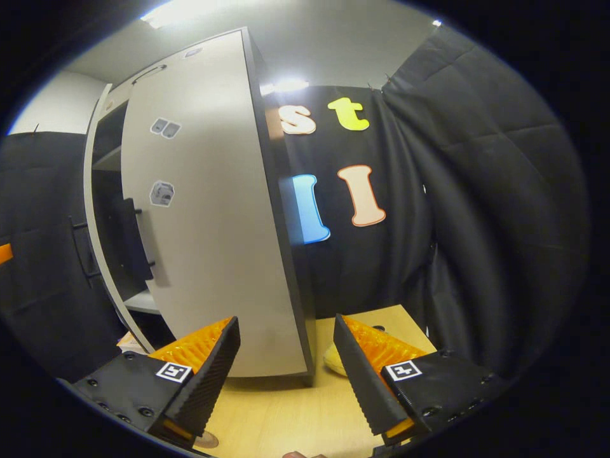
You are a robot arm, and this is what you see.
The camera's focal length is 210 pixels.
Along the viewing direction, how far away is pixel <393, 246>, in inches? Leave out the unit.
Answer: 35.6
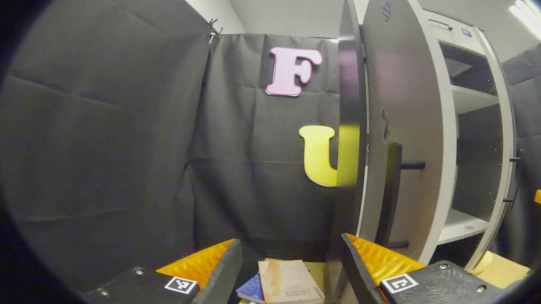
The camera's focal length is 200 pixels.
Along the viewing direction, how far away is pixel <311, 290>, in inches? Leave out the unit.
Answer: 18.3
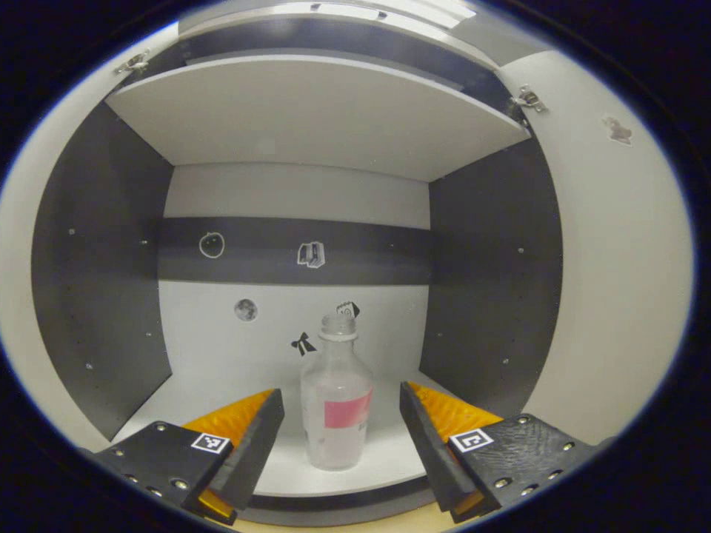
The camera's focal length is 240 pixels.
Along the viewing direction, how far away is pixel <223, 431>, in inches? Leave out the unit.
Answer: 3.0
